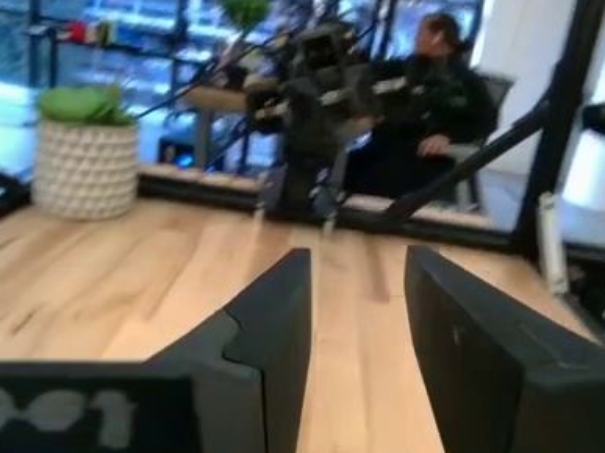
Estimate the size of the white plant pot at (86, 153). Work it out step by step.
Physical size ≈ 12.4 cm
Opposite edges: (83, 219), (88, 126)
Size in pixels = √((88 - 83)² + (219 - 126)²) = 93 px
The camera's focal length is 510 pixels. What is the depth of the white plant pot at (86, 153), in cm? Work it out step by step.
Depth = focal length · physical size / size in pixels = 510 · 12.4 / 93 = 68.0 cm
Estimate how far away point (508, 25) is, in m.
4.057
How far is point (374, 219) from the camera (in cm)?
80.9
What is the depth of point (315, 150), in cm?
74.9
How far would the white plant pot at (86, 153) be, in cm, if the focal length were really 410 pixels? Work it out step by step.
Depth = focal length · physical size / size in pixels = 410 · 12.4 / 93 = 54.7 cm
